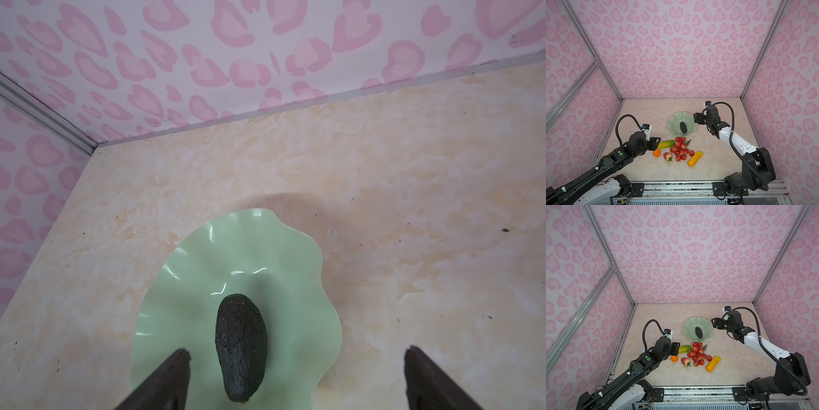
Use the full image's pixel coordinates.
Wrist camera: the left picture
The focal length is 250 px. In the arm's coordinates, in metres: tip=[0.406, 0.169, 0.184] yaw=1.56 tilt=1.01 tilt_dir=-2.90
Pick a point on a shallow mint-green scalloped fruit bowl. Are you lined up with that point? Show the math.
Shallow mint-green scalloped fruit bowl: at (234, 244)
Where the gripper would land if lowered vertically: (359, 361)
Offset right in the image ~ -0.129 m
Offset up in the image ~ 0.117 m
Image right, in the arm's axes = (cos(yaw), sin(yaw)) = (cos(1.56), sin(1.56)) = (0.011, 1.000)
Image up, in the arm's axes = (-sin(yaw), cos(yaw)) = (-1.000, 0.011)
Move = offset right * image right + offset up * image up = -0.129 * (0.011, 1.000) + 0.117 * (-1.000, 0.011) = (-0.118, -0.128) m
Goal = tip + move = (0.406, 0.169) + (-0.118, -0.128) = (0.288, 0.041) m
Distance to move = sqrt((-0.118)**2 + (-0.128)**2) = 0.174 m
Lined up (within 0.02 m)? 0.174 >= 0.02, so no
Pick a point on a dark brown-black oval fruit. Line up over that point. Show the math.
Dark brown-black oval fruit: at (241, 343)
Where the gripper would land if lowered vertically: (359, 361)
Offset right in the image ~ -0.101 m
Offset up in the image ~ 0.014 m
Image right, in the arm's axes = (cos(yaw), sin(yaw)) = (cos(1.56), sin(1.56)) = (0.011, 1.000)
Image up, in the arm's axes = (-sin(yaw), cos(yaw)) = (-1.000, 0.011)
Move = offset right * image right + offset up * image up = -0.101 * (0.011, 1.000) + 0.014 * (-1.000, 0.011) = (-0.015, -0.101) m
Goal = tip + move = (0.406, 0.169) + (-0.015, -0.101) = (0.391, 0.068) m
Distance to move = sqrt((-0.015)**2 + (-0.101)**2) = 0.102 m
Lined up before moving (within 0.02 m)? 0.102 >= 0.02, so no
